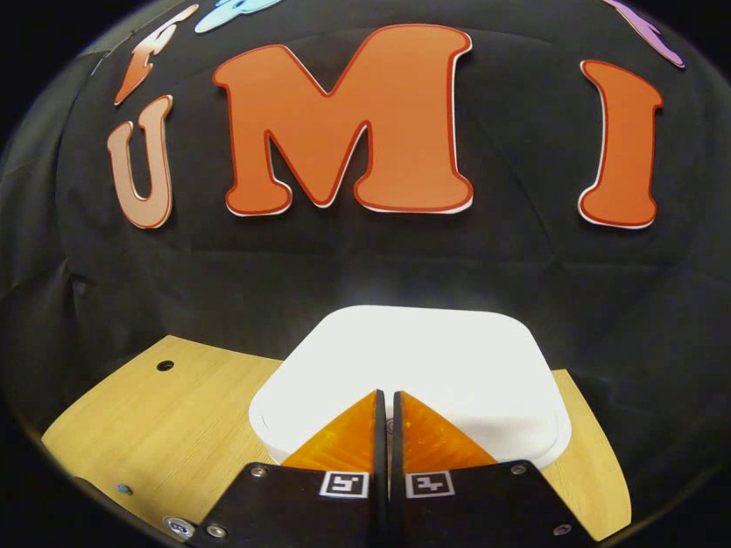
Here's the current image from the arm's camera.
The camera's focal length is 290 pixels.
Q1. Is the separation between the spot at pixel x=289, y=234 and the camera under 50 centimetres? Answer yes or no.
A1. yes

Q2. From the camera, how far is the spot at pixel x=578, y=196? I need it in cm. Number only.
A2. 25.9

Q3. The spot at pixel x=216, y=136 is how far from the camera? I need it in cm. Number only.
A3. 31.0

Q4. I'd like the distance from the camera to the spot at pixel x=242, y=392. I need it in cm. Number only.
A4. 43.4

